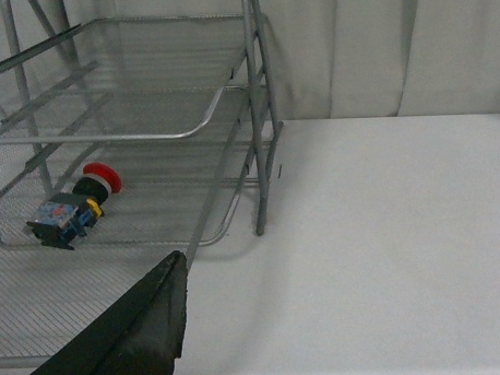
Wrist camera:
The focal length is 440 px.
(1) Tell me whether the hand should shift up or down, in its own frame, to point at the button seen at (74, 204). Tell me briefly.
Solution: It's down.
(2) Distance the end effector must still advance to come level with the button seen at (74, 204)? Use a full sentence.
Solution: The along-axis distance from the fingertips to the button seen at (74, 204) works out to 0.291 metres.
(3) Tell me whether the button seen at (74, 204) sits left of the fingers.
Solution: Yes.
